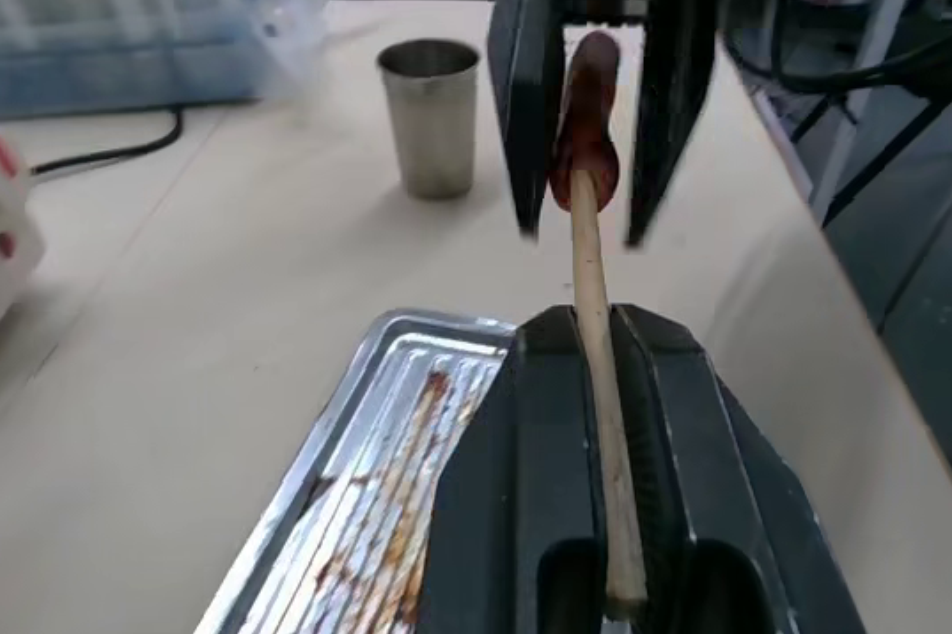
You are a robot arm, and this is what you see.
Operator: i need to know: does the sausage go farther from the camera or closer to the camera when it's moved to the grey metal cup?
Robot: Farther
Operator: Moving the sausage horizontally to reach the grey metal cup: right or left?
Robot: Left
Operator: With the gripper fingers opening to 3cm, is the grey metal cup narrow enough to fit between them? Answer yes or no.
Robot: No
